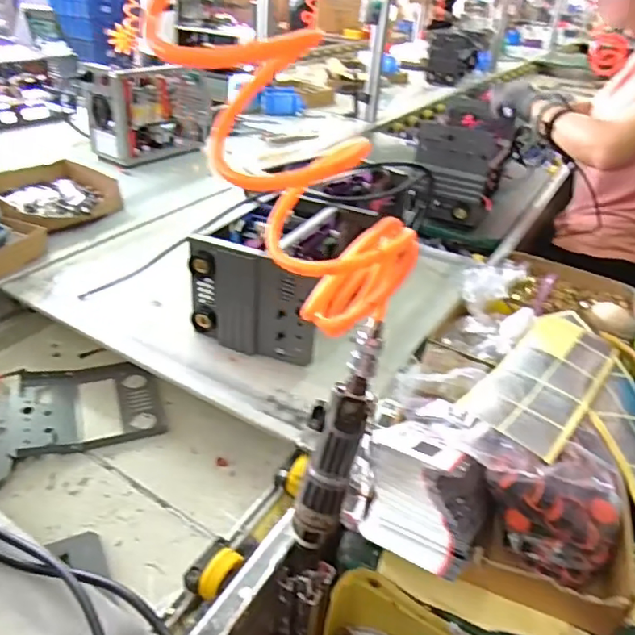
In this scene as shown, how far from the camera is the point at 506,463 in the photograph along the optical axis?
19.50 inches

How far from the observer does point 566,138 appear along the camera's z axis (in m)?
0.986

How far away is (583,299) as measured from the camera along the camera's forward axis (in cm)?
88.2

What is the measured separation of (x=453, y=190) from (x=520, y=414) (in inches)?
27.22

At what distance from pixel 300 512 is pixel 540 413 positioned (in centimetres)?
24.2

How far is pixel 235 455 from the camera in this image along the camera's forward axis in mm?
700

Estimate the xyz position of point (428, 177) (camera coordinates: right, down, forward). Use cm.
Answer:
(19.9, -25.3, 100.3)

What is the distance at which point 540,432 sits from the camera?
0.506m

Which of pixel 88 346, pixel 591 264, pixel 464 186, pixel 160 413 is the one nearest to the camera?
pixel 160 413

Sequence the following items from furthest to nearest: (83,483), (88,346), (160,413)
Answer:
1. (88,346)
2. (160,413)
3. (83,483)

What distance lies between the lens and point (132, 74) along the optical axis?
122.4 centimetres

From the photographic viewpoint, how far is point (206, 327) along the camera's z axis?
75.4 cm

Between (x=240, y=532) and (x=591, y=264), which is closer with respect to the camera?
(x=240, y=532)

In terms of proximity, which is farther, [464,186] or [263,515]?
[464,186]

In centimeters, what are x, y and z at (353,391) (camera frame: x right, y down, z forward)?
(3.0, 6.2, 47.1)

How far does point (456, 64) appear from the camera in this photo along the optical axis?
97.41 inches

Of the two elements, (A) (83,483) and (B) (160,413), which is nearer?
(A) (83,483)

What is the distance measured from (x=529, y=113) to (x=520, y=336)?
59.2cm

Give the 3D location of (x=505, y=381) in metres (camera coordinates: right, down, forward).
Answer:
(0.191, 0.064, 0.579)

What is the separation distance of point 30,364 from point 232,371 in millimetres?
319

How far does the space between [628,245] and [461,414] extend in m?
0.859

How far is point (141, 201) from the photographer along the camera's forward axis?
114.3cm

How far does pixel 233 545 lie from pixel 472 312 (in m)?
0.439
